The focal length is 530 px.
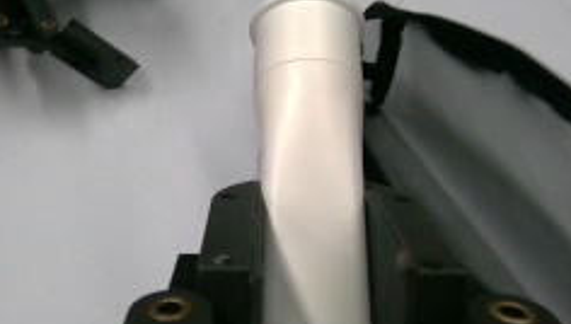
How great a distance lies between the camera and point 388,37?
228 mm

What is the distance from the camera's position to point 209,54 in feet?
0.97

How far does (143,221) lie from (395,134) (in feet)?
0.41

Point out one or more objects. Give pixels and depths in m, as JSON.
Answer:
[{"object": "tube", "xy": [313, 199], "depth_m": 0.103}]

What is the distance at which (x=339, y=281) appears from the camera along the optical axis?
93mm

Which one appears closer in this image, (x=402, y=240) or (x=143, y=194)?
(x=402, y=240)

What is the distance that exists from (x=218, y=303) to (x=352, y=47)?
0.303 ft

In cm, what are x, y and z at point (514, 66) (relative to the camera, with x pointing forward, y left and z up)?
(17.8, -7.5, 3.1)

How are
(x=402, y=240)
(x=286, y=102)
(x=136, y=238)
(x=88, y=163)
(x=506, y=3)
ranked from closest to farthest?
(x=402, y=240) → (x=286, y=102) → (x=136, y=238) → (x=88, y=163) → (x=506, y=3)

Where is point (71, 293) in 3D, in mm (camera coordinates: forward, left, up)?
(211, 89, -55)

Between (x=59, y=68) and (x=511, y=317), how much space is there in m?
0.28

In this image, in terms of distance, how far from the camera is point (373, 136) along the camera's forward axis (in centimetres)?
25.5

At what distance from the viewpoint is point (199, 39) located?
1.001ft

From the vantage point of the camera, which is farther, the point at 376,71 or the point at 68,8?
the point at 68,8

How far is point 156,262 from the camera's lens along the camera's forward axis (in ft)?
0.72

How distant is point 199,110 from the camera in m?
0.27

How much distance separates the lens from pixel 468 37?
0.619 feet

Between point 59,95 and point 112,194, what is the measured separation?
7.8cm
